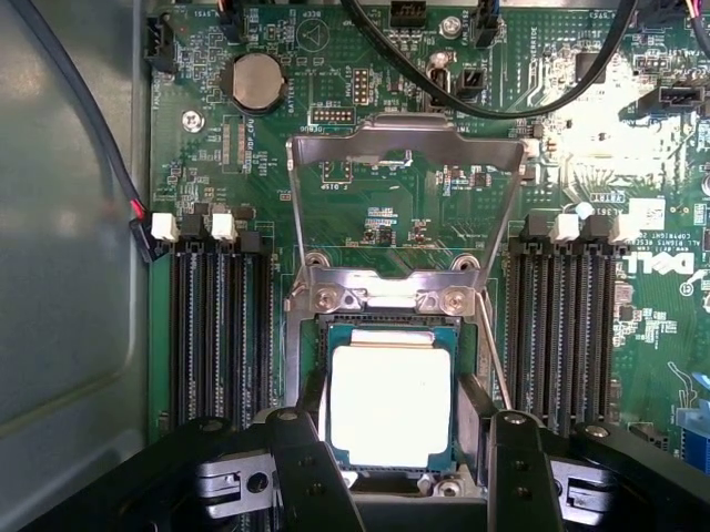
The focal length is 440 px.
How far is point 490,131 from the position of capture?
0.531 ft

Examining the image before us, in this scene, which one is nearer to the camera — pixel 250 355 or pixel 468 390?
pixel 468 390

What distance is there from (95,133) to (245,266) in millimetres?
64

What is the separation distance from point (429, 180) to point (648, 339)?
4.03 inches

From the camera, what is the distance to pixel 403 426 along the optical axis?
153 mm

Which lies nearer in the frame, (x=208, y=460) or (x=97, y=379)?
(x=208, y=460)

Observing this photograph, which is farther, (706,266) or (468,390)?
(706,266)

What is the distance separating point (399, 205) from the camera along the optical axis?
0.164 metres

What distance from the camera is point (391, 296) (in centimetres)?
15.9

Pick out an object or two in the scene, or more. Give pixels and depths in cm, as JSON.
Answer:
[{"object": "cpu", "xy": [389, 403], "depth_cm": 15.3}, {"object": "motherboard socket", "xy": [357, 320], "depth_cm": 16.1}]

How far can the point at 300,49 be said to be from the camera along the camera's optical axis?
0.163m

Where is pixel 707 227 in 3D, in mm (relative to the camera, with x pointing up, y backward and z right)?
(16, -162, 132)

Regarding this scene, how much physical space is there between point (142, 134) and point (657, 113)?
0.629 feet

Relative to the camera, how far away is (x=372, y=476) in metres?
0.162

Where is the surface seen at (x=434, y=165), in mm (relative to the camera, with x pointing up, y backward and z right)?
(39, -163, 30)

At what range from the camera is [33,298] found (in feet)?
0.366

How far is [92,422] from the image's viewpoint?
0.452 feet

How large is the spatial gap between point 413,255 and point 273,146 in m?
0.067
